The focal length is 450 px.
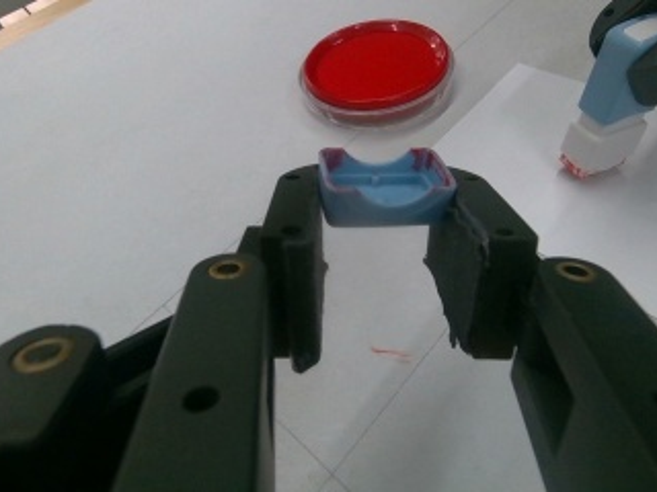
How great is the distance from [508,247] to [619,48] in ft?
0.38

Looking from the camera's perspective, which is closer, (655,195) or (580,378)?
(580,378)

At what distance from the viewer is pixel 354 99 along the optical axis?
0.21 m

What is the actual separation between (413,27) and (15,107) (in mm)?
251

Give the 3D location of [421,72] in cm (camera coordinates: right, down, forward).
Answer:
(4.7, -8.7, 22.1)

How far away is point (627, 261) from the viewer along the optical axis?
0.15 meters

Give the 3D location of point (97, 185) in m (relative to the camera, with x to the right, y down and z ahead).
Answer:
(-0.116, -0.031, 0.229)

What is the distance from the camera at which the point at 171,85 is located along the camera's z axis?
0.904 ft

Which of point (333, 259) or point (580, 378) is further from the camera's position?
point (333, 259)

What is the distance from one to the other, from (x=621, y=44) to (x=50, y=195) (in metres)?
0.26

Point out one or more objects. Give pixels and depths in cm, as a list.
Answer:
- blue cap (384, 189): 8.2 cm

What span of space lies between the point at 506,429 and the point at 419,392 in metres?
0.03

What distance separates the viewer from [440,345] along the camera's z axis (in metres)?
0.15

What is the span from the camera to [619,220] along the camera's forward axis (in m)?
0.17

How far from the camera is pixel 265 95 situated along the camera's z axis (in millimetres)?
253

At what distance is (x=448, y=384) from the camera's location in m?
0.14

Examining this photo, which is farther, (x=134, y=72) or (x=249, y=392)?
(x=134, y=72)

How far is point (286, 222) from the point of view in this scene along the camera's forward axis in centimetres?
7.9
